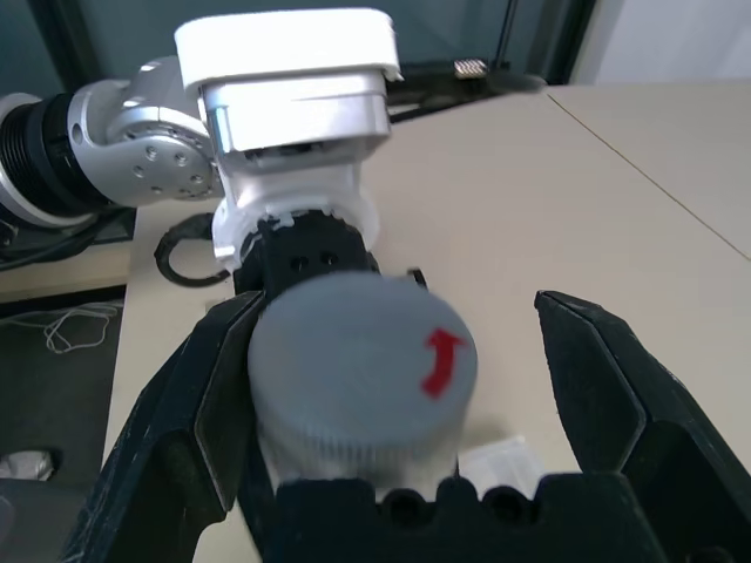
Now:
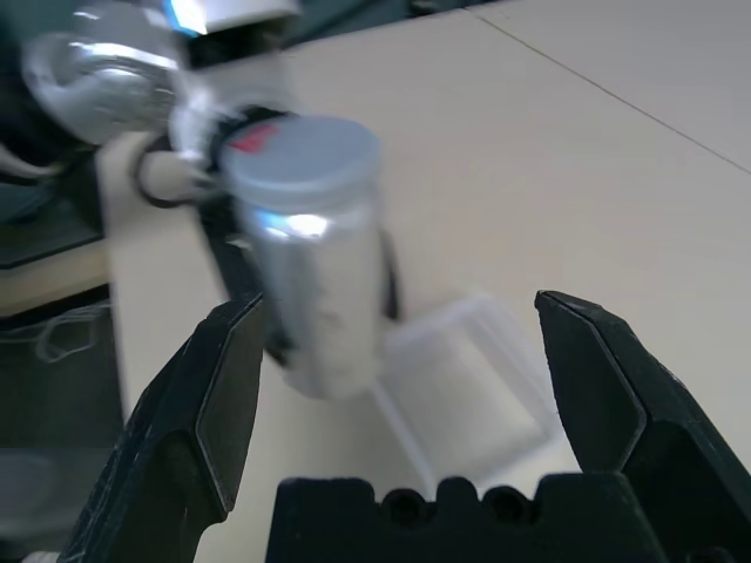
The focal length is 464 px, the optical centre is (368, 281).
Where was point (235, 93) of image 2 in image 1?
[292, 196]
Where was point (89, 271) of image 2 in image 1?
[113, 270]
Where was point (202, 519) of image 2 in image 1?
on the gripper
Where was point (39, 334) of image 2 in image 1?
[51, 323]
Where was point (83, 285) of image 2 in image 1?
[105, 282]
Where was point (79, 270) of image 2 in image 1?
[103, 266]
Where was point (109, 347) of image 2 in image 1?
[116, 349]
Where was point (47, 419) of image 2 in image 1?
[39, 412]
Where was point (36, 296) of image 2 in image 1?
[57, 285]
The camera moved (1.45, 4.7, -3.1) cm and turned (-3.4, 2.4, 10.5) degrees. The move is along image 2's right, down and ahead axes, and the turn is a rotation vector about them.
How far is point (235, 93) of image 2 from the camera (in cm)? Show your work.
Match in image 1: (292, 196)
Lens distortion: small
With the camera's turn undone = (292, 196) rotated by (3.4, -2.4, -10.5) degrees = (254, 184)
Parallax in y = 184 - 93 = 91 px
Pixels from centre = 184 - 281 = -97 px
Depth = (focal length * move down - pixels from centre * move ahead) / parallax = (464 * 4.7 - (-97) * (-3.1)) / 91 = (2180.8 - 300.7) / 91 = 1880.1 / 91 = 20.7 cm
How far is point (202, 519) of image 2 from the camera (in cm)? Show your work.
Match in image 1: it moves with the camera, so can't triangulate
Depth ~ 8.3 cm
